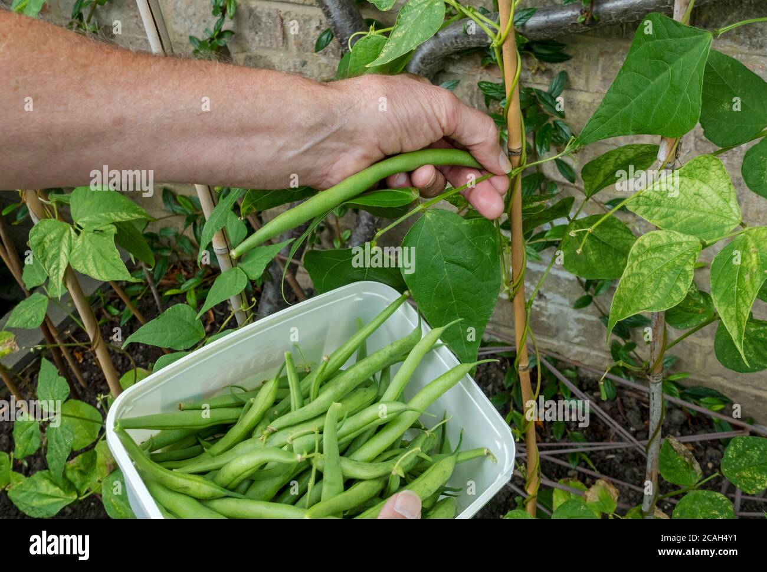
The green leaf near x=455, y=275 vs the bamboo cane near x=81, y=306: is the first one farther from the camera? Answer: No.
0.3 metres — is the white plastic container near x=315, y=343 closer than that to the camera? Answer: No.
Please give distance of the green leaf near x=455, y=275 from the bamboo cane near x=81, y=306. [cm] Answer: Around 32.1 centimetres.
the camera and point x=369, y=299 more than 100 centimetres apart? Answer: No.
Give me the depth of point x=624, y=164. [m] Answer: Around 0.628 metres.
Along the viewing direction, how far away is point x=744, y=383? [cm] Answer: Around 98.5 centimetres.
